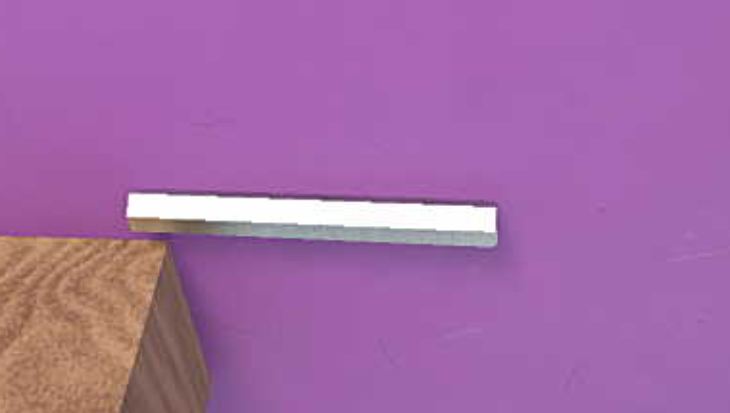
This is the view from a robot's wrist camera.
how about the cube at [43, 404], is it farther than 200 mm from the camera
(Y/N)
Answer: N
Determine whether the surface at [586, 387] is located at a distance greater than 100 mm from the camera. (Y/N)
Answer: Y
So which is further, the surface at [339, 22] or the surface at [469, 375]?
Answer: I think the surface at [469, 375].
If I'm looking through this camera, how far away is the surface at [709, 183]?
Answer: That's 147 mm.
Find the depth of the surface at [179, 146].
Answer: Depth: 151 mm.
